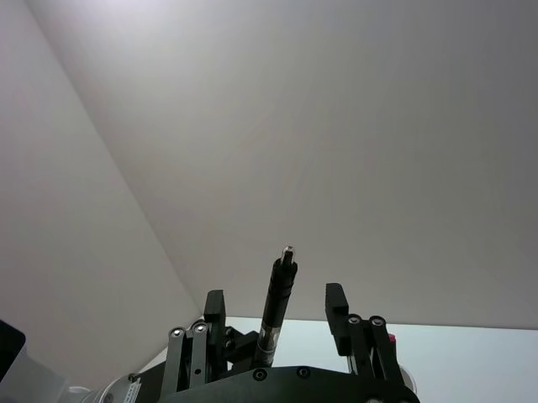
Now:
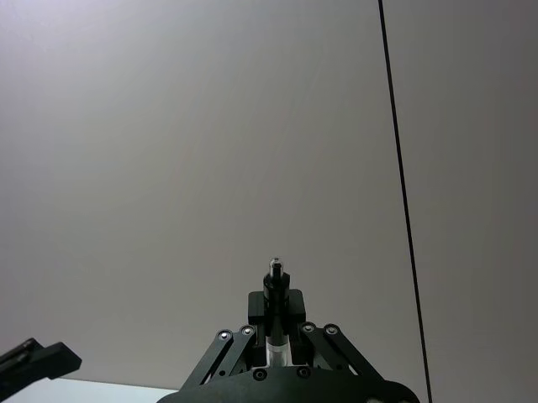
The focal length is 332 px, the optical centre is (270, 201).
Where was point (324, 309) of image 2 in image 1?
[475, 249]
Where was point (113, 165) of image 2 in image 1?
[242, 137]
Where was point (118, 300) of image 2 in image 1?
[267, 255]
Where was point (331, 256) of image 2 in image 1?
[478, 191]
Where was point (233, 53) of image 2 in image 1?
out of view
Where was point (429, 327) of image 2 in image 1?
out of view
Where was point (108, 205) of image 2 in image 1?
[245, 173]
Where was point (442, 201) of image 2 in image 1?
out of view
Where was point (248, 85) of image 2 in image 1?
[357, 24]
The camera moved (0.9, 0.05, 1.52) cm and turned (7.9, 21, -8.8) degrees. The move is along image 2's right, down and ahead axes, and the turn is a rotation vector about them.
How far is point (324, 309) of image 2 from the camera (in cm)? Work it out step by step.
Match in image 1: (475, 249)
Lens distortion: small
Corrected for the turn = (475, 249) rotated by (-7.9, -21, 8.8) degrees = (325, 307)
Disparity in y = 307 - 309 = -2 px, too small to triangulate
Depth ≈ 57.4 cm
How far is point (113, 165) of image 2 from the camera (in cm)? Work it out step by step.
Match in image 1: (242, 137)
Lens distortion: small
Corrected for the turn = (242, 137) rotated by (-7.9, -21, 8.8) degrees = (119, 166)
Disparity in x = 119 - 113 = 6 px, too small to triangulate
Depth ≈ 62.4 cm
